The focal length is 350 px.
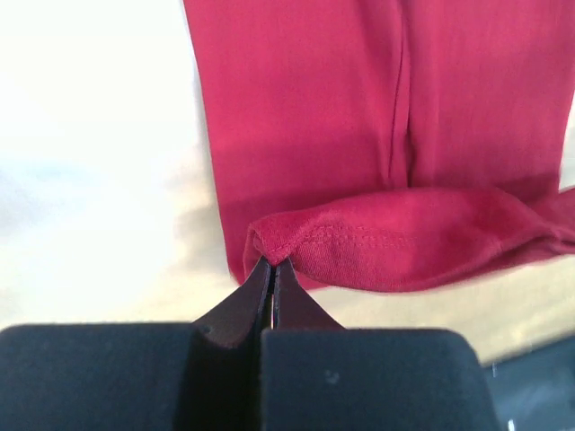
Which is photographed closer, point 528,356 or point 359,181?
point 359,181

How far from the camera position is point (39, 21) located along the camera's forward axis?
16.7cm

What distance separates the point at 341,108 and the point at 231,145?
6.4 centimetres

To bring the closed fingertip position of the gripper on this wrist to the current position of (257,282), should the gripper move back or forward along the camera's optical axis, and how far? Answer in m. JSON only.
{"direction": "back", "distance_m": 0.037}

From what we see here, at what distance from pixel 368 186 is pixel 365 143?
25 millimetres

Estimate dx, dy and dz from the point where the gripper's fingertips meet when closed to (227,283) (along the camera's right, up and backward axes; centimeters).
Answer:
(-3.4, -2.3, -8.2)

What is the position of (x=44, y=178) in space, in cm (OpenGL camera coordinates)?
(-13.3, 2.3, -18.9)

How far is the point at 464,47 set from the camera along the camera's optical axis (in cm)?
19.7

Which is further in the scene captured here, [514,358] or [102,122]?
[514,358]

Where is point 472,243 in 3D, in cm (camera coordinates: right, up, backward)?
(9.4, -1.2, -18.0)

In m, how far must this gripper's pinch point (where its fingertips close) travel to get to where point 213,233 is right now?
0.08

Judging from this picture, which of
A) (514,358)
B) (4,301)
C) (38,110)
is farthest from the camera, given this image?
(514,358)

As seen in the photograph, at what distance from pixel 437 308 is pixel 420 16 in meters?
0.21

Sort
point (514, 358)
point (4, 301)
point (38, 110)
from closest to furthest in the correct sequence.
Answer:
point (38, 110), point (4, 301), point (514, 358)

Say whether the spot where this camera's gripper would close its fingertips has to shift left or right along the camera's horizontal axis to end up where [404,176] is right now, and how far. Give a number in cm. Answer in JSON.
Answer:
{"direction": "right", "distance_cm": 7.5}

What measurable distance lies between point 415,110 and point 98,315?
230 millimetres

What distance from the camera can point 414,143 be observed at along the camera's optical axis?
207mm

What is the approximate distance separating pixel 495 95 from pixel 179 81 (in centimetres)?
18.6

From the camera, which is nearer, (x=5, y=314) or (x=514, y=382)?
(x=5, y=314)

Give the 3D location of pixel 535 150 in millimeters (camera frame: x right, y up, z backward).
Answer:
(165, 47, -233)

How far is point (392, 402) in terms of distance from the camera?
0.096ft

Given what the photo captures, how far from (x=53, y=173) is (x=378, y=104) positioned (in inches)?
7.18

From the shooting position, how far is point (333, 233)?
5.86 inches

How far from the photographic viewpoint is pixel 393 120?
0.653ft

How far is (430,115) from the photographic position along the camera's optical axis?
0.660ft

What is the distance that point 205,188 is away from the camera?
20.9 cm

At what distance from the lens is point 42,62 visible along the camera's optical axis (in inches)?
6.80
